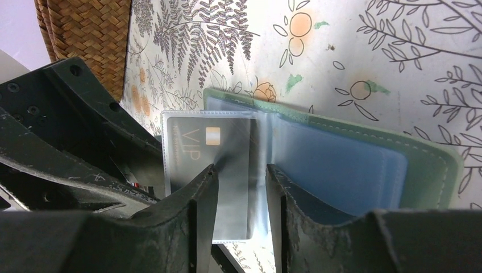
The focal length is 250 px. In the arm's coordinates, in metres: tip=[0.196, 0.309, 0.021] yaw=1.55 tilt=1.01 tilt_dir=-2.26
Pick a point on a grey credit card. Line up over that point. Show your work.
Grey credit card: at (208, 140)
Where the gripper would land: (244, 168)
Offset right in the picture: about -0.012 m
Offset up in the picture: about 0.018 m
Picture right, in the arm's axes = (cos(yaw), sin(yaw)) = (cos(1.55), sin(1.55)) = (0.021, 1.000)
Picture up, in the arm's axes = (-sin(yaw), cos(yaw)) = (-1.000, 0.021)
Move = offset right * picture right + offset up * picture up = -0.012 * (0.021, 1.000) + 0.018 * (-1.000, 0.021) = (-0.018, -0.012) m
Target = tip + move = (0.196, 0.309) + (-0.018, -0.012) = (0.178, 0.297) m
Length of the move = sqrt((-0.018)^2 + (-0.012)^2) = 0.022 m
Lined up before the move (within 0.02 m)? 0.022 >= 0.02, so no
